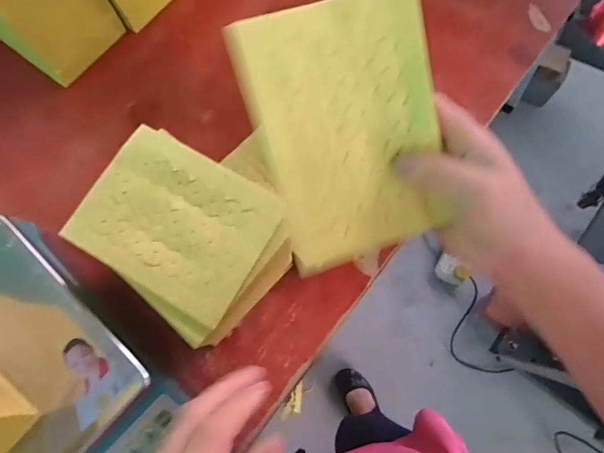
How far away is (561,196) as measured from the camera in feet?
4.44

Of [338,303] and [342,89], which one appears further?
[338,303]

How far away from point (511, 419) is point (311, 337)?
1.03 m

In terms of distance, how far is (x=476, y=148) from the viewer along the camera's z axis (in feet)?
0.88

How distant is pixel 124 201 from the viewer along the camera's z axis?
0.36 metres

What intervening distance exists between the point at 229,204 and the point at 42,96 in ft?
1.22

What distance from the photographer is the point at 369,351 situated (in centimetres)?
130.9

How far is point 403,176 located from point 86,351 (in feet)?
0.98

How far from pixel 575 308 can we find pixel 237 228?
260mm

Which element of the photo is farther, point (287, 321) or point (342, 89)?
point (287, 321)

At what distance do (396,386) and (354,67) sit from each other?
1212mm

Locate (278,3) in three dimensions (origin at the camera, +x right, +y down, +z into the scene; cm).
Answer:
(-3.4, -30.9, 58.3)

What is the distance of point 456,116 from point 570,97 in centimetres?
135.1

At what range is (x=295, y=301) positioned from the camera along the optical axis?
447 millimetres

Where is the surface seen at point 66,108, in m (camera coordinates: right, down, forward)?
(-0.309, -0.153, 0.539)

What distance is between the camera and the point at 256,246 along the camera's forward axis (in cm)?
34.7

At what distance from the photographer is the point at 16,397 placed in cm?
32.3

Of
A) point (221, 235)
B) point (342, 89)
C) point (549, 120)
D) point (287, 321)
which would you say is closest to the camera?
point (342, 89)

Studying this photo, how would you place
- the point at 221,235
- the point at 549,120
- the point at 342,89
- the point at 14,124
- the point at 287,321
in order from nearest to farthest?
the point at 342,89 → the point at 221,235 → the point at 287,321 → the point at 14,124 → the point at 549,120

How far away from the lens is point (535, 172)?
1390 mm

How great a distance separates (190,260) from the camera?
1.124 feet

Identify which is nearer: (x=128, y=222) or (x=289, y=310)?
(x=128, y=222)

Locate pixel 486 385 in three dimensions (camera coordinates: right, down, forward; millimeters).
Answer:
(547, 476, 1196)
